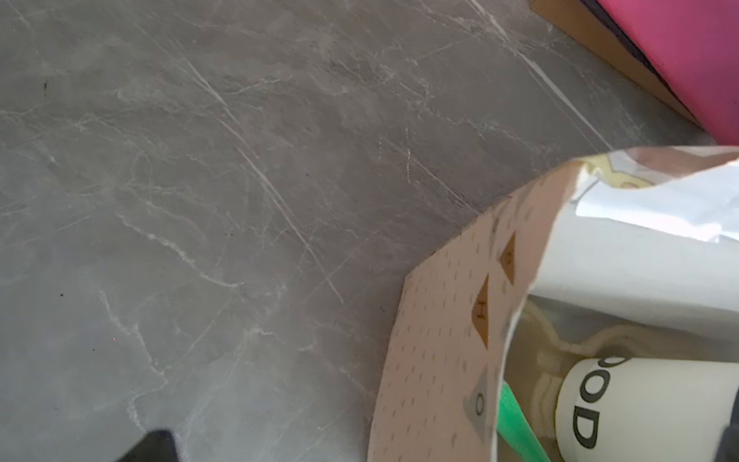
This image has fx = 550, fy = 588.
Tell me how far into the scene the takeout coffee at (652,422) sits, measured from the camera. 10.0 inches
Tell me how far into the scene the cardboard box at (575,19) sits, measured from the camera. 15.5 inches
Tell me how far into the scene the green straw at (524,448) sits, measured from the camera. 11.8 inches
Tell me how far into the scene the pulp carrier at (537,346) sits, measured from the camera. 13.2 inches
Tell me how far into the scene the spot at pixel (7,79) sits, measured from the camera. 14.9 inches
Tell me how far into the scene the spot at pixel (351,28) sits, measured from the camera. 15.8 inches
